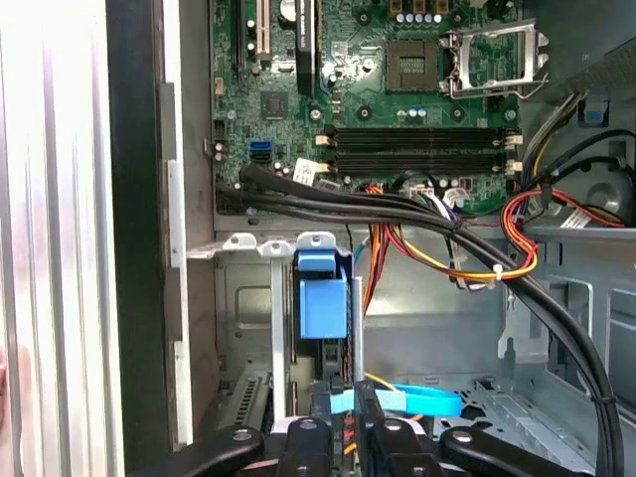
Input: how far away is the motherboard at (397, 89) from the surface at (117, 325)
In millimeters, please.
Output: 260 mm.
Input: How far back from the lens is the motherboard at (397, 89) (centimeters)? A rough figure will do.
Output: 31 cm.
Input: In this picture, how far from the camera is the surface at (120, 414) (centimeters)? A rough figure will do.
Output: 16 cm.
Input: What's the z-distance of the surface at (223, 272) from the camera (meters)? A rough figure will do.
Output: 0.33 m.
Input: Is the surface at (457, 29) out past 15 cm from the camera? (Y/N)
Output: Y.
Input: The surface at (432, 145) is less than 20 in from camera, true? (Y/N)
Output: Y.
